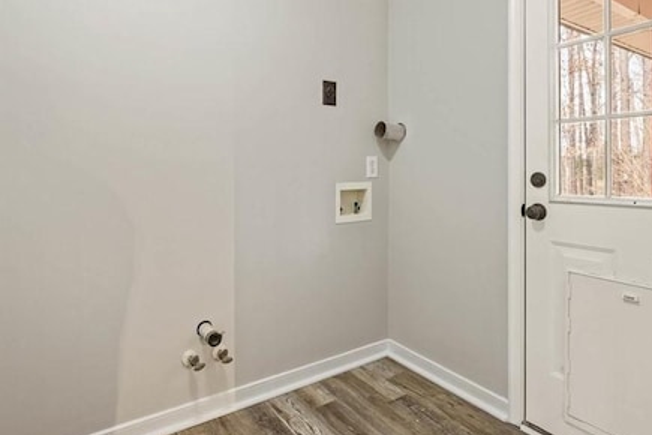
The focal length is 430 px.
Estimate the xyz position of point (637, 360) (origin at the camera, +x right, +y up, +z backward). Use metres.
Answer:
(1.09, -0.50, -1.48)

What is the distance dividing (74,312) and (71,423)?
422 mm

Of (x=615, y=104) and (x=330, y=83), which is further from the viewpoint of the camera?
(x=330, y=83)

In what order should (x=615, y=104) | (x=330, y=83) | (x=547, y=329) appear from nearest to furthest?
1. (x=615, y=104)
2. (x=547, y=329)
3. (x=330, y=83)

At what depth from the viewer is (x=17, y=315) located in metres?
1.62

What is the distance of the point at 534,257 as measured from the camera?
69.6 inches

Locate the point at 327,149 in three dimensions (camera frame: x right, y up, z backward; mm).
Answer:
(14, 366, -2254)

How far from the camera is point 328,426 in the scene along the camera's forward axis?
1.94 m

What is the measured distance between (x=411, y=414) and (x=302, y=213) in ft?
3.50

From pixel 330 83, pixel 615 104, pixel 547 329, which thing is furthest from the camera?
pixel 330 83

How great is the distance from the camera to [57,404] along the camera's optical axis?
5.63ft

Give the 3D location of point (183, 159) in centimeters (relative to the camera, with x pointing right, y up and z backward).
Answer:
(-60, 25, -186)

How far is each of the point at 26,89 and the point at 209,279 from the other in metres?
1.00

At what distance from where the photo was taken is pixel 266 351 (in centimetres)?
217

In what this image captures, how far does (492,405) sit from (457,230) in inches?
32.0

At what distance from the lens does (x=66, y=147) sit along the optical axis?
1639 mm

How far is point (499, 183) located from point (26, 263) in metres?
1.90

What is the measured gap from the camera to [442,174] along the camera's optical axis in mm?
2164

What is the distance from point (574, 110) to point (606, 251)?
55 cm

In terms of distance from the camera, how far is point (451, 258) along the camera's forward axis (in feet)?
7.09

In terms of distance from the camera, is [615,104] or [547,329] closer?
[615,104]

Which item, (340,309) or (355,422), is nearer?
(355,422)

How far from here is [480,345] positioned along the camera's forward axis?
80.6 inches
